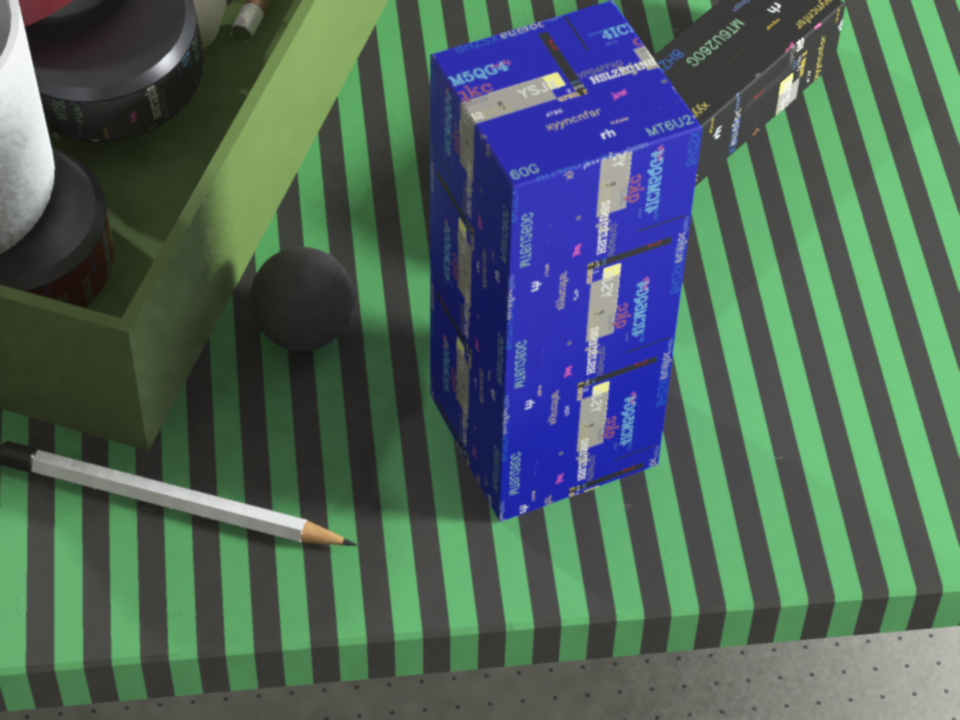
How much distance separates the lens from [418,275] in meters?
0.974

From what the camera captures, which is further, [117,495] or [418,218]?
[418,218]

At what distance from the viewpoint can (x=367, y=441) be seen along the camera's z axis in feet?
3.013

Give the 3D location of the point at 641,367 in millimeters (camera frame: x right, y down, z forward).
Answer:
(60, 3, 855)

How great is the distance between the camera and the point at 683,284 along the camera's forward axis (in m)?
0.973

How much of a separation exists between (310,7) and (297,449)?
19.2 cm

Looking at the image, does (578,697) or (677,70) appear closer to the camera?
(677,70)

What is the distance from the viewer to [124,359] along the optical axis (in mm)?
870

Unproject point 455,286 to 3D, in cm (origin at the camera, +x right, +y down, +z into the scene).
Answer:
(-0.9, -2.7, 84.6)

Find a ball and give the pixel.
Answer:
(302, 298)

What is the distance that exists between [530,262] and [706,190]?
24.7cm

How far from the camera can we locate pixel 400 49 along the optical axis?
106.0 cm

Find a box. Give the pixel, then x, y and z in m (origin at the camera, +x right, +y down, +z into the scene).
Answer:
(556, 253), at (0.026, -0.036, 0.781)

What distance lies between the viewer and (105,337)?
863 millimetres

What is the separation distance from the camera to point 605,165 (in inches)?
29.77

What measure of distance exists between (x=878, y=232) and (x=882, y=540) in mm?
162

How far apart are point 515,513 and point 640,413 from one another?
64 mm

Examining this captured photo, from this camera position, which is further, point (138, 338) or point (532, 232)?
point (138, 338)

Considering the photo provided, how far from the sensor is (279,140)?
3.193ft
